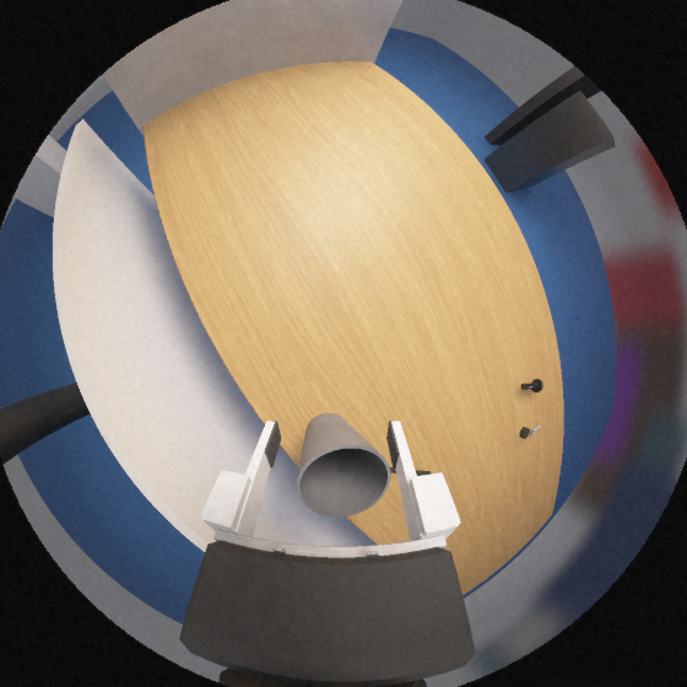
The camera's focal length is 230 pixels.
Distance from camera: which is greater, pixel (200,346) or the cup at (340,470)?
Pixel (200,346).
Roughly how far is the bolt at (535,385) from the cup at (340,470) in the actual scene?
405 mm.
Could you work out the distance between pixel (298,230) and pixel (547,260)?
2124 mm.
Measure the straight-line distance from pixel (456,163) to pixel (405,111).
164 mm.
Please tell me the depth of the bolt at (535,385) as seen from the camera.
329 mm.
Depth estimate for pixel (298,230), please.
252 mm.
